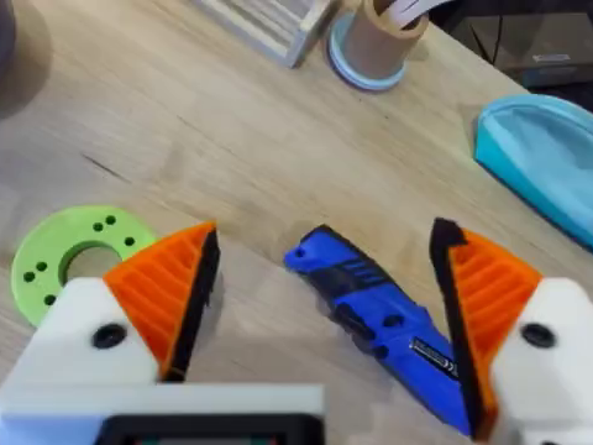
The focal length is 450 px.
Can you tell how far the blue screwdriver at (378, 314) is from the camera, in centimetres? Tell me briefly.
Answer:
Depth: 32.0 cm.
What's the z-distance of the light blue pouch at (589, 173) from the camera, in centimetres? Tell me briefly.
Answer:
Close to 39.6 cm.
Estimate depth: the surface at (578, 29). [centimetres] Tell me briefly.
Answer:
178.6 cm from the camera.
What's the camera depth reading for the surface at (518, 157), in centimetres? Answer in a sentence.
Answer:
It's roughly 40.9 cm from the lens.
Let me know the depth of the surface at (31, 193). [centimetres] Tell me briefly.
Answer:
31.3 cm or so.
